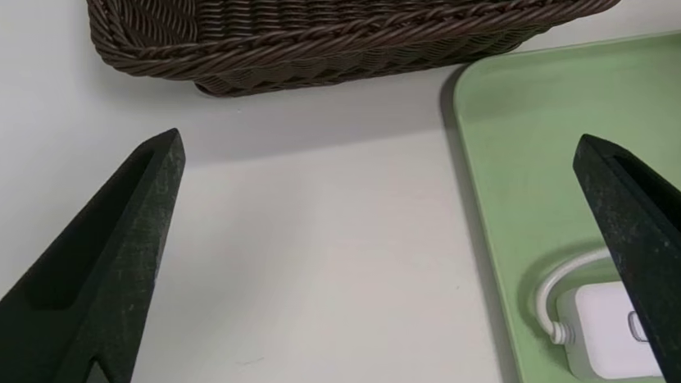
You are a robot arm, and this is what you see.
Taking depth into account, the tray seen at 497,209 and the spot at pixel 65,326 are 30 centimeters apart.
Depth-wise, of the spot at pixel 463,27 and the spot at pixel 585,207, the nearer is the spot at pixel 463,27.
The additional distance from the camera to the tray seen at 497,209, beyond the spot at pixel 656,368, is 6 centimeters.
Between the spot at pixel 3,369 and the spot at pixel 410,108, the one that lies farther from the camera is the spot at pixel 410,108.
